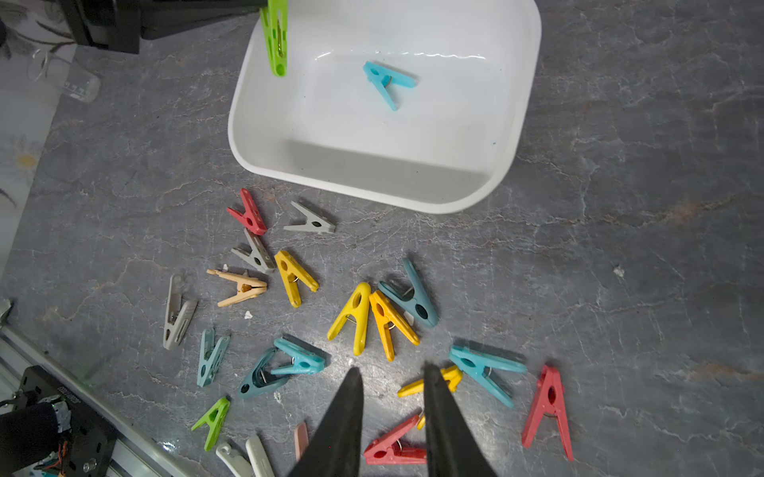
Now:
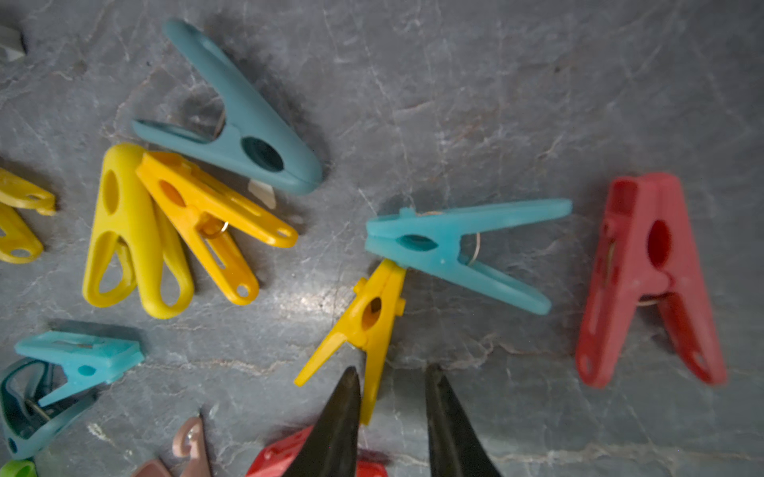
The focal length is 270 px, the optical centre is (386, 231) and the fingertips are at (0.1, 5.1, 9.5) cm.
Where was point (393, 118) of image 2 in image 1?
[468, 311]
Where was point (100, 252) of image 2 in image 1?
[342, 320]
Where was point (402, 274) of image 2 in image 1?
[458, 372]
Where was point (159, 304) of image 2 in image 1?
[358, 349]
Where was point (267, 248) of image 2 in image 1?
[404, 340]
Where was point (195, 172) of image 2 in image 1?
[389, 303]
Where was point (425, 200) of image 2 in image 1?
[473, 345]
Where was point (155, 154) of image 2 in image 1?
[378, 293]
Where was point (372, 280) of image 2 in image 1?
[446, 371]
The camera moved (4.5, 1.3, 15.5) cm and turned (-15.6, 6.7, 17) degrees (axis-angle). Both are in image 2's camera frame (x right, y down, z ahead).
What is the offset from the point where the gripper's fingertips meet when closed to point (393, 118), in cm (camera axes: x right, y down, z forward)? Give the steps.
Match in image 1: (468, 311)
Lens distortion: small, but non-square pixels can throw off triangulation
Depth by eye: about 8.2 cm
Right of the camera: about 0.2 cm
Down from the camera: about -3.2 cm
Offset = (right, down, depth) - fingertips = (0.2, -3.2, 8.2) - (0.1, 5.1, 9.5) = (0.1, -8.3, -1.3) cm
Would the fingertips close on that exact spot? no
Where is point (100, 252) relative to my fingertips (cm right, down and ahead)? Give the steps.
Match in image 1: (342, 320)
Lens distortion: small
Corrected for the turn = (342, 320) rotated by (15.6, -6.7, -17) degrees = (329, 258)
Parallax in x = 329 - 100 = 229 px
Pixels from centre = 329 - 386 = -57 px
Depth = (focal length * move right - pixels from centre * move ahead) / parallax = (270 * 4.5 - (-57) * 15.5) / 229 = (1215 - (-883.5)) / 229 = 2098.5 / 229 = 9.2 cm
Right of the camera = (x - centre x) * depth / focal length = (100 - 386) * 9.2 / 270 = -9.7 cm
Down from the camera = (y - centre y) * depth / focal length = (252 - 231) * 9.2 / 270 = 0.7 cm
Offset = (right, down, depth) - fingertips = (-9.7, 0.7, 9.2) - (0.1, 5.1, 9.5) = (-9.8, -4.4, -0.3) cm
Would the fingertips close on that exact spot? no
